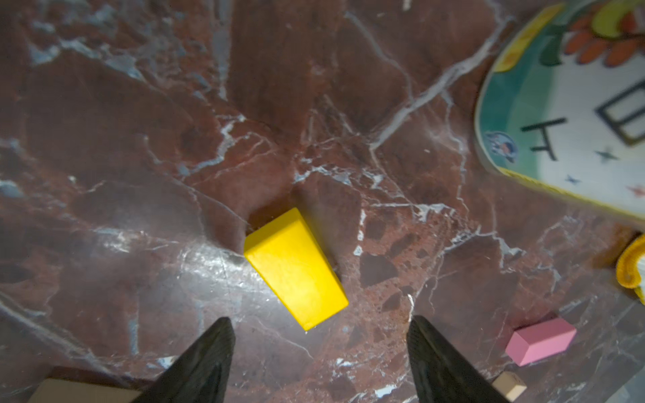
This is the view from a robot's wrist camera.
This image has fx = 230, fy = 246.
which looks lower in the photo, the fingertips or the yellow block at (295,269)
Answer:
The fingertips
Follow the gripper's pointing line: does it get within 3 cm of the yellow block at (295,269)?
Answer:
Yes
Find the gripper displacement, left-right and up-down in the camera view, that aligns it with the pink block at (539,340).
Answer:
Right: 20 cm, down: 12 cm
